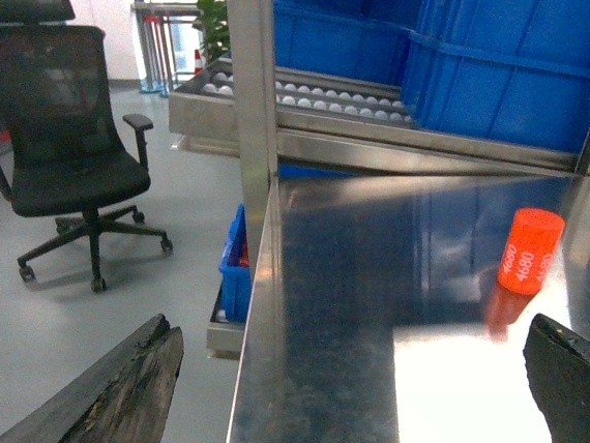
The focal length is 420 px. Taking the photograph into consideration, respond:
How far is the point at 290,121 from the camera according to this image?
76.5cm

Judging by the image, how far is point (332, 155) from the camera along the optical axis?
2.453 feet

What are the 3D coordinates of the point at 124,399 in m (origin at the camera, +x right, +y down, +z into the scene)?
(-0.031, 0.033, 0.076)

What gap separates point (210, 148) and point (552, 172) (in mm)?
643

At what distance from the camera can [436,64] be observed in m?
0.768

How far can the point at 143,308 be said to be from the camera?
1.644 m

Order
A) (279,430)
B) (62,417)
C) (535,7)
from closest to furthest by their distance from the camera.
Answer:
(62,417), (279,430), (535,7)

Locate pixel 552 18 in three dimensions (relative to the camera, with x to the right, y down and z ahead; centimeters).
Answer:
(44.2, -35.1, 69.8)

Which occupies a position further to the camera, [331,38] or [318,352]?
[331,38]

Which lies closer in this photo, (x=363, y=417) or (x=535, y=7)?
(x=363, y=417)

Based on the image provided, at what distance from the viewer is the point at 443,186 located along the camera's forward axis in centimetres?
69.8

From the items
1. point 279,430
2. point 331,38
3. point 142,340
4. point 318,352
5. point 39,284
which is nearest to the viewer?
point 142,340

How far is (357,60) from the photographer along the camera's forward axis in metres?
1.200

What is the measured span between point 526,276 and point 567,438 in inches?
15.63

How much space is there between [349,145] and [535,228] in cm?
38.9

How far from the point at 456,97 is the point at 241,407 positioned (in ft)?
2.271

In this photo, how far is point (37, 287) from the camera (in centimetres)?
177.7

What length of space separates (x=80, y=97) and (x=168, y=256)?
2.562ft

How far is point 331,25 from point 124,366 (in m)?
1.219

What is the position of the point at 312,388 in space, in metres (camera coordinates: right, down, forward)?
(0.014, 0.136, 0.330)

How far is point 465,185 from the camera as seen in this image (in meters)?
0.702

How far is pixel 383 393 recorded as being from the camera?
0.327 m

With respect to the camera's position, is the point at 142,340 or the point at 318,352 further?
the point at 318,352
